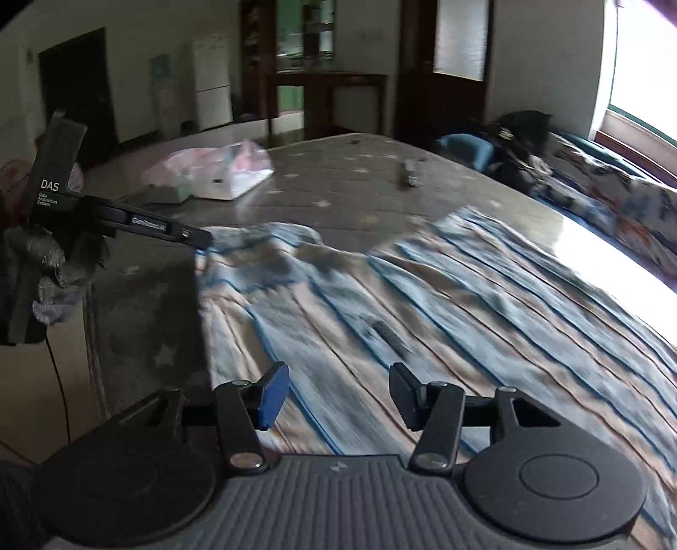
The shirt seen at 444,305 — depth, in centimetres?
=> ~28.2 cm
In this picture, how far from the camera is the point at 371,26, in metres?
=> ~2.045 m
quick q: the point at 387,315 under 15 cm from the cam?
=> no
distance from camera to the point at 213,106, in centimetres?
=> ~357.2 cm
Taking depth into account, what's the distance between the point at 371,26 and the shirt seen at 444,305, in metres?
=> ~2.970 m
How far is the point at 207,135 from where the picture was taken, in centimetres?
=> ~357.9 cm
